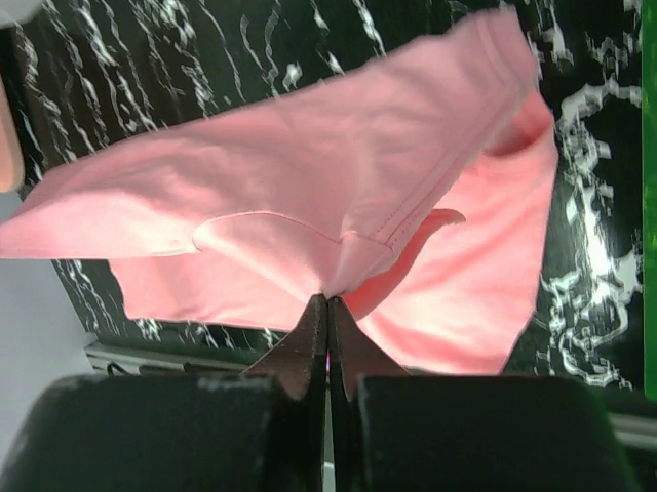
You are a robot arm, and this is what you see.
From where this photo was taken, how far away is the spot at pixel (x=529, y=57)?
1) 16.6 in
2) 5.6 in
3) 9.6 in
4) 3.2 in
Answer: 3
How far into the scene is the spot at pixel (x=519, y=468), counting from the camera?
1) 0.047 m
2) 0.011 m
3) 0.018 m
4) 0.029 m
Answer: 4
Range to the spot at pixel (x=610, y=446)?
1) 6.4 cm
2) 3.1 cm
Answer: 2
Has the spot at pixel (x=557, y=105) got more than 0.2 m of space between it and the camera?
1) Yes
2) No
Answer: 1
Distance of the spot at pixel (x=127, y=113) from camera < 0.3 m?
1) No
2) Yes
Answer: 1
